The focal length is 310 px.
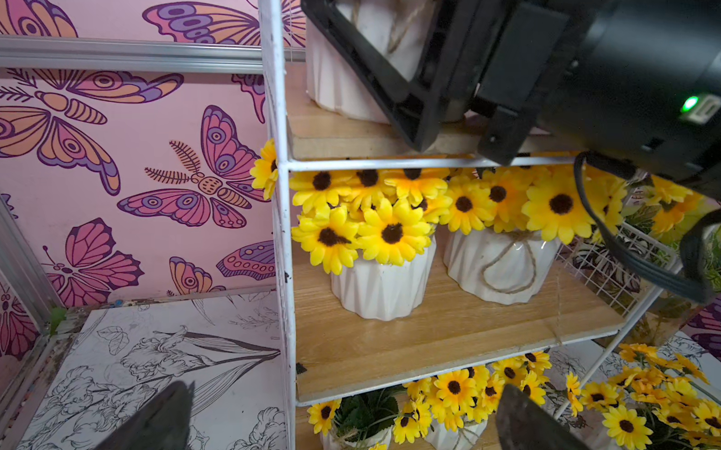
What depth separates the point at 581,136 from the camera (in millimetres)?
120

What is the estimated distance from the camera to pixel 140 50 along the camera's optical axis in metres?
0.375

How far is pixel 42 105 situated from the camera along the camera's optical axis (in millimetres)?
399

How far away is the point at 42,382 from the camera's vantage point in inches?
17.29

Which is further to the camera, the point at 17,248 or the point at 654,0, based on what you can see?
the point at 17,248

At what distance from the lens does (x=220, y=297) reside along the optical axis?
1.940 ft

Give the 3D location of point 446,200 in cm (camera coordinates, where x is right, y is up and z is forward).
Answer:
(5.2, 1.4, 19.2)

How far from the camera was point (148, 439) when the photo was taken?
0.072 meters

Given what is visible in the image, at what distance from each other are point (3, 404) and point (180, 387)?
2.077 feet

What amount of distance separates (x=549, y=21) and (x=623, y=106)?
0.042m

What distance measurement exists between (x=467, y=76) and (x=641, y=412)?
0.478 metres

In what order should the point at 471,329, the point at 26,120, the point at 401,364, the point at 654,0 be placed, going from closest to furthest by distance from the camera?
the point at 654,0, the point at 401,364, the point at 471,329, the point at 26,120

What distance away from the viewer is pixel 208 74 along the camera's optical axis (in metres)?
0.436

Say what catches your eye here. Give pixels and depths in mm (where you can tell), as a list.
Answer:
- wire post (272, 100)
- top pot (338, 86): 144 mm

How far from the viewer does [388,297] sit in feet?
0.812

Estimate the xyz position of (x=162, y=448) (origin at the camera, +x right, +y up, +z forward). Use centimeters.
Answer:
(-5.2, -5.5, 7.8)

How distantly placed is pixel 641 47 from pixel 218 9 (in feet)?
1.515

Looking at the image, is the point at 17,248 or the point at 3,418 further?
the point at 17,248
